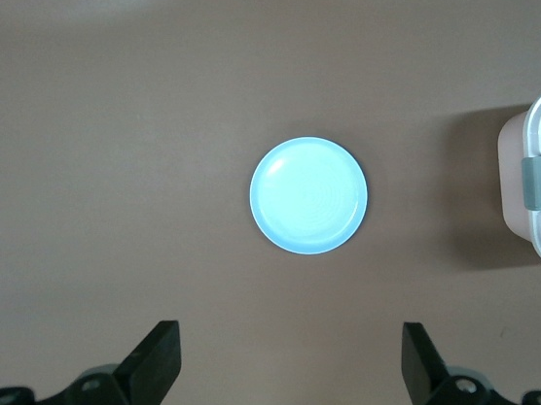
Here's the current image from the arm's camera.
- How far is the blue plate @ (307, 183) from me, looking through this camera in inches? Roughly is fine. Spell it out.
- Twenty-four inches
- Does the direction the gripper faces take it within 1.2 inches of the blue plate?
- No
